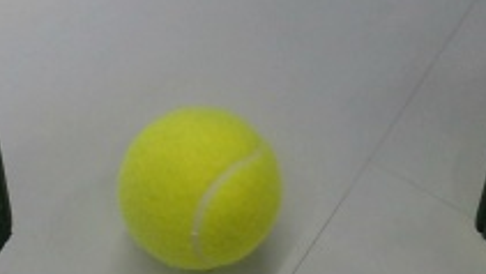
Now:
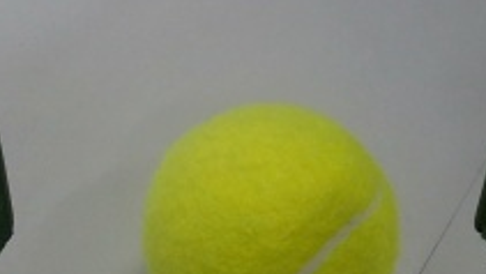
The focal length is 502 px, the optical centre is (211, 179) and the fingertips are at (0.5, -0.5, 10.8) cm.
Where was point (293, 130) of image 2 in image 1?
[202, 116]
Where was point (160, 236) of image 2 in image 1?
[126, 186]
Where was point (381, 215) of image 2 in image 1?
[259, 162]
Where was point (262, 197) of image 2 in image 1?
[182, 151]
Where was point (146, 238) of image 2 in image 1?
[119, 194]
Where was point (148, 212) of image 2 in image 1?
[119, 176]
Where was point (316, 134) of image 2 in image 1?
[216, 118]
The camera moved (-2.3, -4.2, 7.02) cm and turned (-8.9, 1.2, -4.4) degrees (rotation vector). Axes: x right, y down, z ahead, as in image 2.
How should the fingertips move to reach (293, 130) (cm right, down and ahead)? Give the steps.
In image 1: (202, 116)
Lens distortion: small
Without the rotation = (202, 116) rotated by (8.9, -1.2, 4.4) degrees = (199, 34)
Parallax in y = 34 - 130 = -96 px
Pixels from centre = 34 - 179 = -145 px
Depth = (focal length * move down - pixels from centre * move ahead) / parallax = (502 * (-4.2) - (-145) * 7.02) / (-96) = (-2108.4 - (-1017.9)) / (-96) = -1090.5 / (-96) = 11.4 cm
Right of the camera = (x - centre x) * depth / focal length = (293 - 211) * 11.4 / 502 = 1.9 cm
Down from the camera = (y - centre y) * depth / focal length = (130 - 179) * 11.4 / 502 = -1.1 cm
From the fingertips = (right, down, depth) - fingertips = (1.9, -1.1, 11.4) - (0.5, -0.5, 10.8) = (1.4, -0.6, 0.6) cm
Is that point where the fingertips would close? maybe
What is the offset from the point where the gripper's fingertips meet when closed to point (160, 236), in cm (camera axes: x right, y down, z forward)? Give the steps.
In image 1: (126, 186)
Lens distortion: small
Without the rotation = (126, 186) rotated by (8.9, -1.2, 4.4) degrees = (117, 100)
Parallax in y = 100 - 236 = -136 px
Pixels from centre = 100 - 179 = -79 px
Depth = (focal length * move down - pixels from centre * move ahead) / parallax = (502 * (-4.2) - (-79) * 7.02) / (-136) = (-2108.4 - (-554.58)) / (-136) = -1553.82 / (-136) = 11.4 cm
Right of the camera = (x - centre x) * depth / focal length = (160 - 211) * 11.4 / 502 = -1.2 cm
Down from the camera = (y - centre y) * depth / focal length = (236 - 179) * 11.4 / 502 = 1.3 cm
From the fingertips = (right, down, depth) - fingertips = (-1.2, 1.3, 11.4) - (0.5, -0.5, 10.8) = (-1.7, 1.8, 0.6) cm
Is that point where the fingertips would close? no
